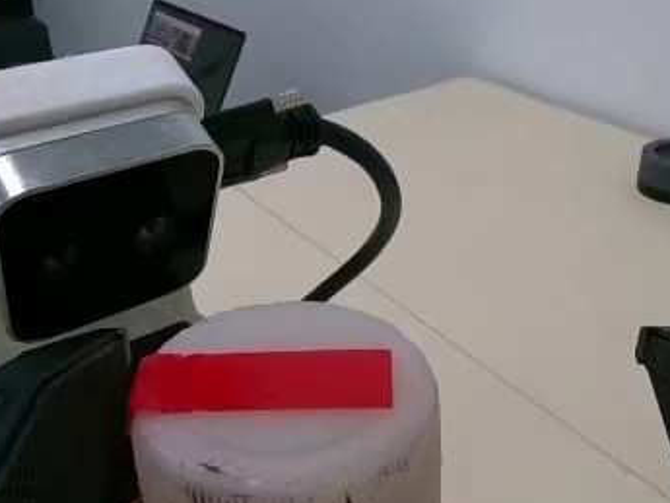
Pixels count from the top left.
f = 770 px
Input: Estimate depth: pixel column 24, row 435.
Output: Pixel column 24, row 435 sits about 0.069 m away.
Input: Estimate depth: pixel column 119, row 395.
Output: Pixel column 119, row 395 sits about 0.095 m away.
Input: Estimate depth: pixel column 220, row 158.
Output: Pixel column 220, row 158 sits about 0.132 m away.
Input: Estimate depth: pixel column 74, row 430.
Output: Pixel column 74, row 430 sits about 0.080 m away.
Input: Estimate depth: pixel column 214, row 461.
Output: Pixel column 214, row 461 sits about 0.078 m away.
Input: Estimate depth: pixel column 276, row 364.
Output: Pixel column 276, row 364 sits about 0.090 m away.
